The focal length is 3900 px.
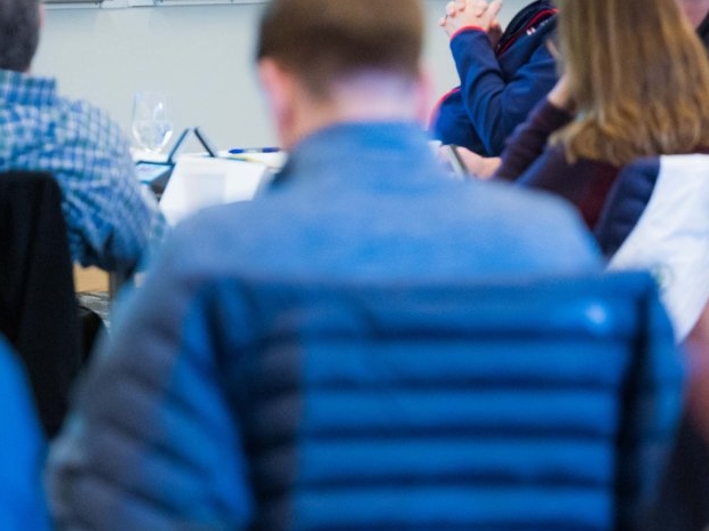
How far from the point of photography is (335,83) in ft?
12.7

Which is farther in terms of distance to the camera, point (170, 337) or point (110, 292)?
point (110, 292)

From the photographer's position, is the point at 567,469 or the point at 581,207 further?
the point at 581,207

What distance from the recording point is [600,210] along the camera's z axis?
19.0ft

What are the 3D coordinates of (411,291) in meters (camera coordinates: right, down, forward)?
(0.04, 0.02, 3.04)

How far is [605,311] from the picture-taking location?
10.4 ft

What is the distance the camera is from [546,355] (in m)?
3.11

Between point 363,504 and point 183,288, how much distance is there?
0.71ft

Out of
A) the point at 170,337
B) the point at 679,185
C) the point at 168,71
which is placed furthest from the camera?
the point at 168,71

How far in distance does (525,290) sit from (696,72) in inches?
115

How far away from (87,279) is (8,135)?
1.99 meters

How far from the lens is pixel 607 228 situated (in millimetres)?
5598

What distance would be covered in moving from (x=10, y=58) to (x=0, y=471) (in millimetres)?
3003

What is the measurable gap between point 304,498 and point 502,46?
5.96m

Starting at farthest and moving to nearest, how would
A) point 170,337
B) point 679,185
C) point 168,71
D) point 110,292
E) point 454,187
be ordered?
point 168,71, point 110,292, point 679,185, point 454,187, point 170,337

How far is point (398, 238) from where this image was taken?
3.40 meters

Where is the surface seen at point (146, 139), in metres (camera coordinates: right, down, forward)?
(-0.43, -0.26, 8.06)

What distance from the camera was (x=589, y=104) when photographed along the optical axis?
5.95 meters

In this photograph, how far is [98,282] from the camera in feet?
24.8

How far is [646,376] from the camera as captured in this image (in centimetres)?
320

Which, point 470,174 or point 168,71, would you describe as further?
point 168,71

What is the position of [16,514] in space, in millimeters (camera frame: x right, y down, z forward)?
(-242, 179, 2798)

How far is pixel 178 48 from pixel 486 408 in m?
10.9
